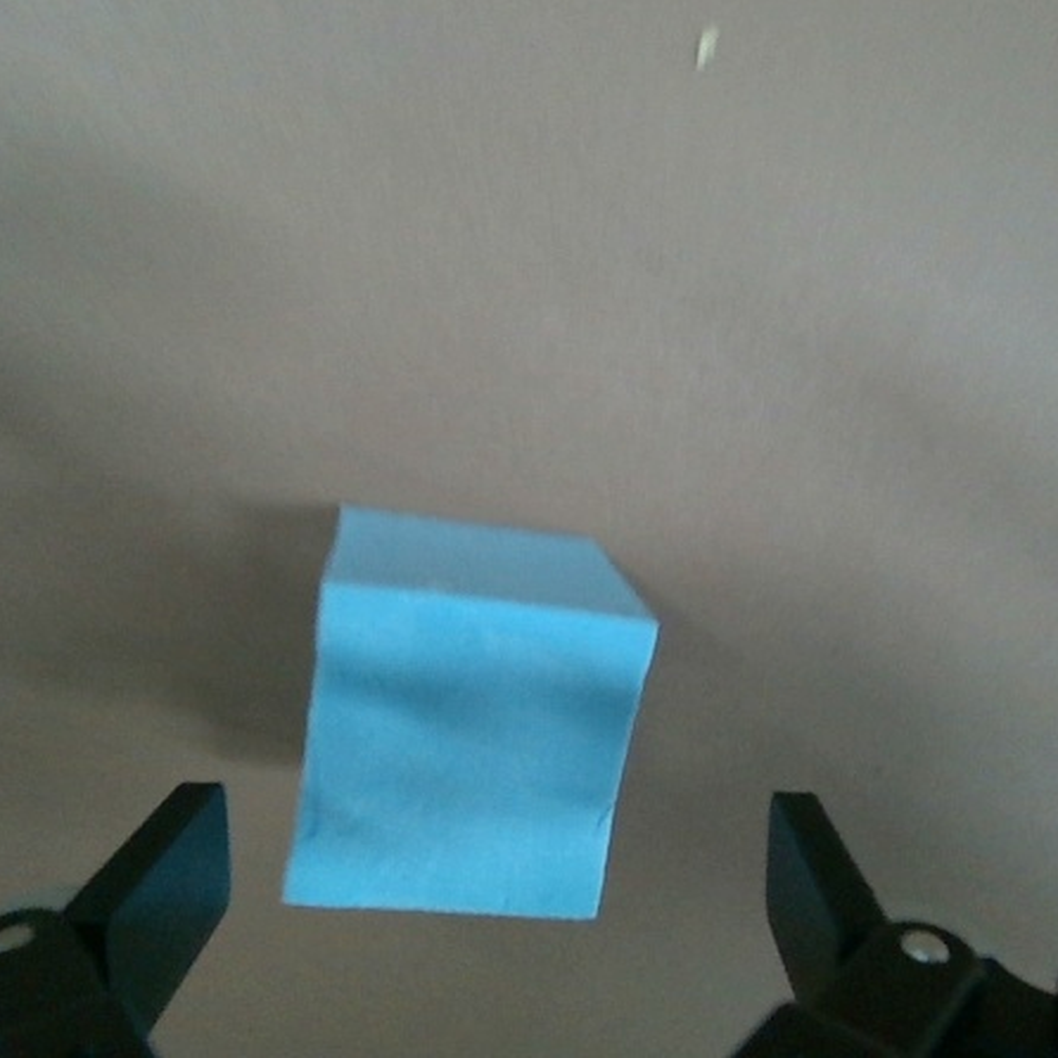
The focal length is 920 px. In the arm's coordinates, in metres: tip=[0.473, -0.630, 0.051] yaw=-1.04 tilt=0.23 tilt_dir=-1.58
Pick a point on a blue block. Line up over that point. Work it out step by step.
Blue block: at (468, 715)
Spot straight below the gripper: (500, 846)
Gap right in the picture ≈ -0.005 m
Gap up in the picture ≈ 0.027 m
Picture right, in the arm's axes = (cos(yaw), sin(yaw)) = (cos(-1.04), sin(-1.04)) = (0.506, -0.862)
Picture up, in the arm's axes = (-sin(yaw), cos(yaw)) = (0.862, 0.506)
Move = gap right × picture right + gap up × picture up = -0.005 × (0.506, -0.862) + 0.027 × (0.862, 0.506) = (0.021, 0.018) m
Goal = tip + move = (0.473, -0.630) + (0.021, 0.018) = (0.494, -0.612) m
Distance to move = √(0.021² + 0.018²) = 0.028 m
Lined up before moving (within 0.02 m)? 0.028 ≥ 0.02, so no
